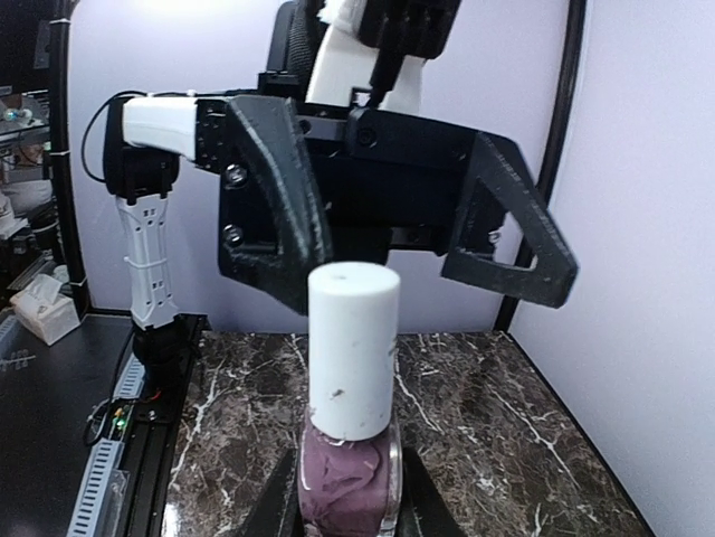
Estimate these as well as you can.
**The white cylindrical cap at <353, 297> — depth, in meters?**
The camera is 0.06 m from the white cylindrical cap at <353, 297>.

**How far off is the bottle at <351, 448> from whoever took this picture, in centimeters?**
The bottle at <351, 448> sits about 7 cm away.

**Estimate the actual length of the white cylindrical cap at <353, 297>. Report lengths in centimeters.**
Around 3 cm long.

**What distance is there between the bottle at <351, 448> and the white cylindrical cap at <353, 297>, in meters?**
My estimate is 0.03 m.

